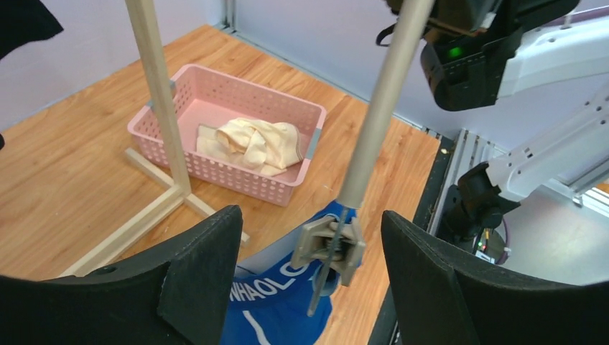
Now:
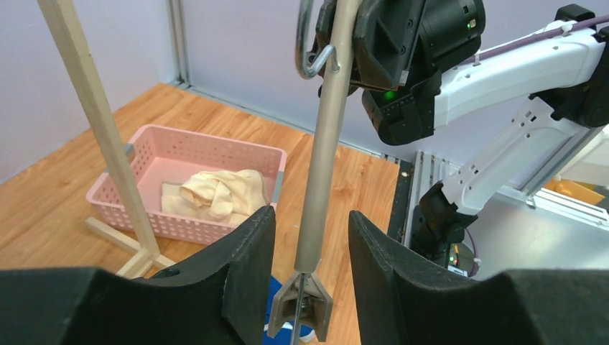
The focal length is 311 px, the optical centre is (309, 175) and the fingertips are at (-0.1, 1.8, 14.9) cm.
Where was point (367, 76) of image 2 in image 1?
[447, 10]
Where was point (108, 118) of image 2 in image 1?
[157, 47]
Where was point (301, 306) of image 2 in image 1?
[334, 248]
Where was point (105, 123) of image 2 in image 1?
[154, 51]
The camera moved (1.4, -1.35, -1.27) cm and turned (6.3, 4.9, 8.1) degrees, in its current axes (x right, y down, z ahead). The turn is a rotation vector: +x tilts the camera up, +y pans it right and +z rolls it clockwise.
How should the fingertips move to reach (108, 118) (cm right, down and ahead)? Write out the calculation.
Match in image 1: (157, 47)
Lens distortion: small, but the point shifts too little to triangulate reliably
Depth by eye ~ 30.8 cm
Right of the camera ~ -20.3 cm
Down from the camera ~ -5.7 cm
Offset = (right, down, depth) - fingertips = (-20.3, -5.7, 30.8) - (-0.1, 1.8, 14.9) = (-20.2, -7.5, 15.9) cm
Between the fingers? no
